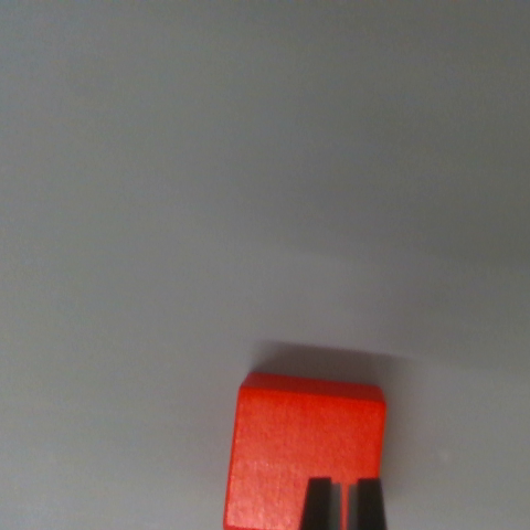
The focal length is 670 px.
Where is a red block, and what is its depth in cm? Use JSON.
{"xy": [301, 430], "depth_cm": 19.9}
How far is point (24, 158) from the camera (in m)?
0.210
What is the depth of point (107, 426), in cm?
21.7
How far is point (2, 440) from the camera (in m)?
0.216
